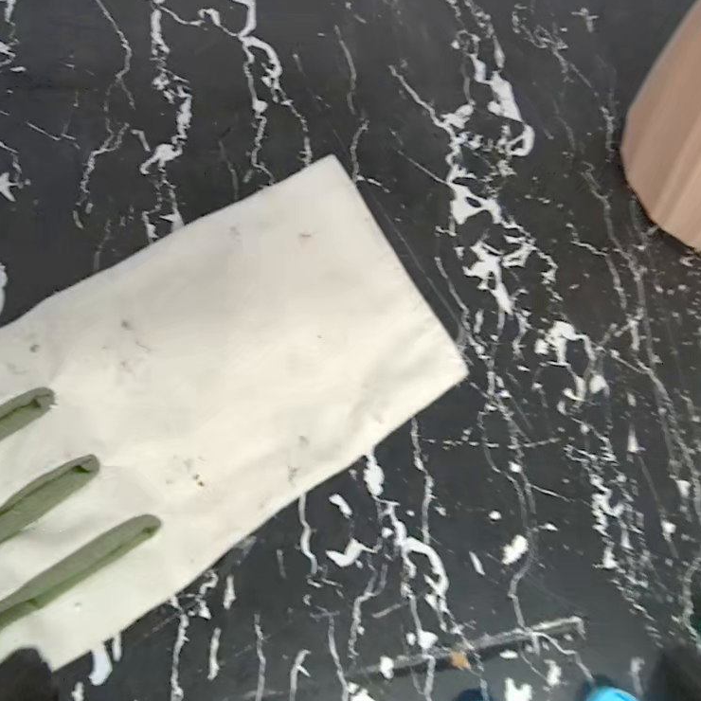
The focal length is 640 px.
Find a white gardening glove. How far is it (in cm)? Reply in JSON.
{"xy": [210, 374], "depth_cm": 29.3}
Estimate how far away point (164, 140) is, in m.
0.330
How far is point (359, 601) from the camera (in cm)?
28.6
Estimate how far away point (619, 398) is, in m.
0.331
